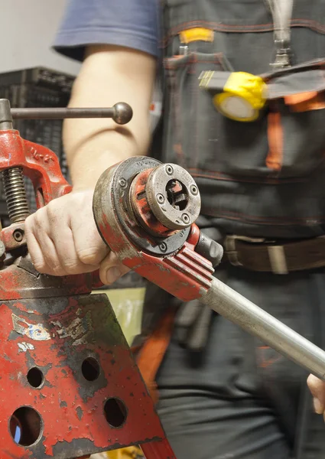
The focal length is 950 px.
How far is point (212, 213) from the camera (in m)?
1.437
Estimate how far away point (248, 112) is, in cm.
137.6
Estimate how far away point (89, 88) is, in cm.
154.9
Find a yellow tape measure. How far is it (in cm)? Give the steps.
Pixel: (236, 94)
Opposite edges: (199, 78), (264, 105)
Span in the image = √((264 − 199)² + (105 − 78)²) = 70 px
True span ≈ 10.0 cm
Distance from the camera = focal length × true span / span in the image = 950 × 10.0 / 70 = 135.7 cm
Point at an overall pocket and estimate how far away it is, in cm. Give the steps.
Pixel: (209, 125)
Opposite edges: (167, 58), (242, 176)
Span in the image = √((242 − 167)² + (176 − 58)²) = 140 px
True span ≈ 21.1 cm
Distance from the camera = focal length × true span / span in the image = 950 × 21.1 / 140 = 143.2 cm
